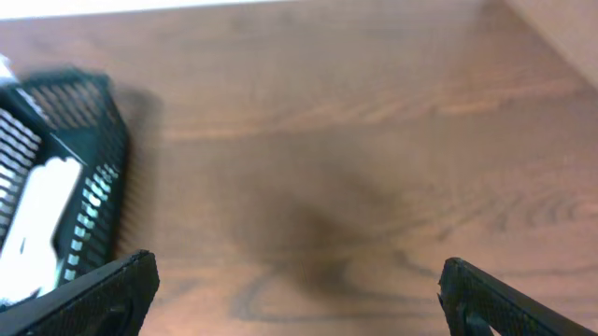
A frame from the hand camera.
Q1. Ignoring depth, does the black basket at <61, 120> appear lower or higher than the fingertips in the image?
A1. Higher.

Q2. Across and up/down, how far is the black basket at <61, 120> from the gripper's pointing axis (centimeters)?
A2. Left by 29.7 cm, down by 3.3 cm.

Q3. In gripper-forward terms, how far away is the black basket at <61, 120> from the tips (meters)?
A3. 0.292 m.

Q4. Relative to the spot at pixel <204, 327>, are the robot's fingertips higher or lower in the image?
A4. Higher.

